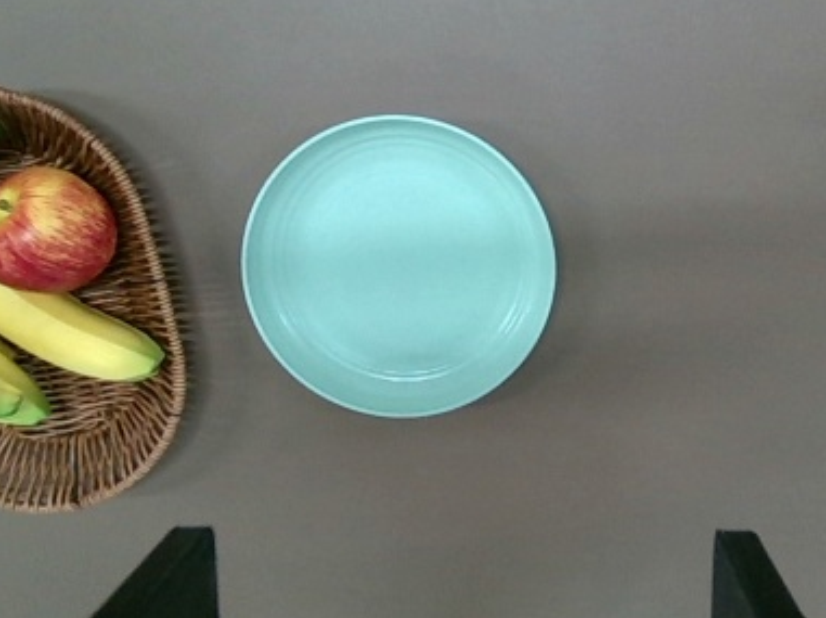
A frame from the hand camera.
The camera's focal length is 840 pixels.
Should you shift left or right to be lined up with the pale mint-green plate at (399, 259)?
That's left.
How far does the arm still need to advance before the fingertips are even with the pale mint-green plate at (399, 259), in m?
Approx. 0.39 m.
